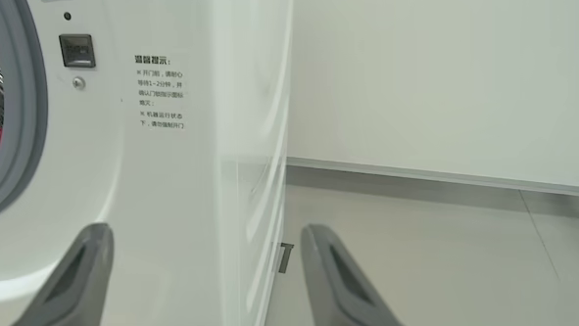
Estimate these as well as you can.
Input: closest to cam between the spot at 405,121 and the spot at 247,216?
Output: the spot at 247,216
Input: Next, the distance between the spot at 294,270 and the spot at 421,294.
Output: 8.1 inches
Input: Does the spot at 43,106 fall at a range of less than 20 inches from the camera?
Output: yes
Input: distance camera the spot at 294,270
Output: 33.1 inches
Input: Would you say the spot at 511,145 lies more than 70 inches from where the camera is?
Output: no
